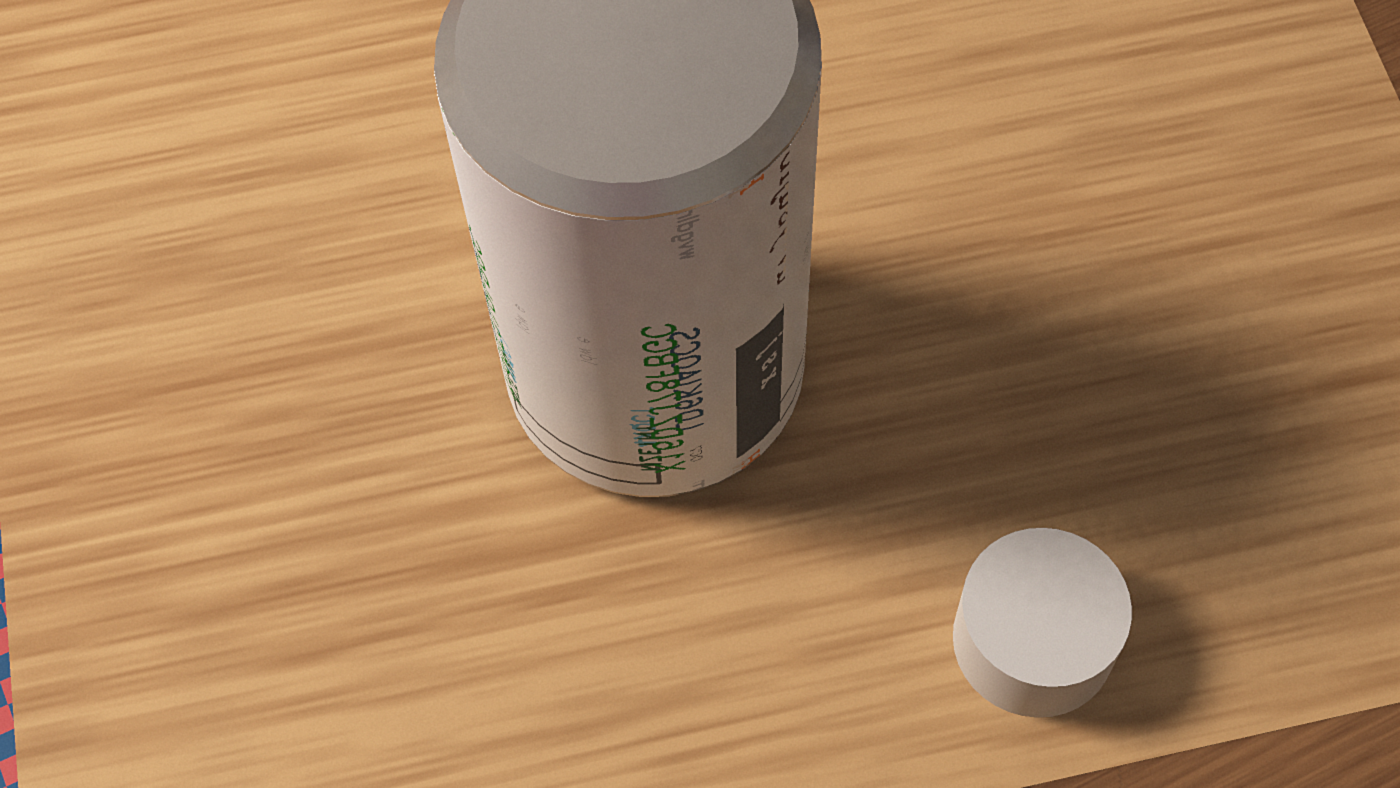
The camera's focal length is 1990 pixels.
Where along the depth axis is the cylinder @ x=1041, y=622, counting from the camera?
Options: 664 mm | 395 mm
395 mm
I need to know which is nearer the camera, point x=1302, y=391 or the can @ x=640, y=222.
Options: point x=1302, y=391 | the can @ x=640, y=222
the can @ x=640, y=222
What's the straight distance from the cylinder @ x=1041, y=622 over to point x=422, y=69?
Options: 116 mm | 66 mm | 203 mm
203 mm
Measured from the camera, is point x=285, y=360 farther than point x=673, y=9?
Options: Yes | No
Yes
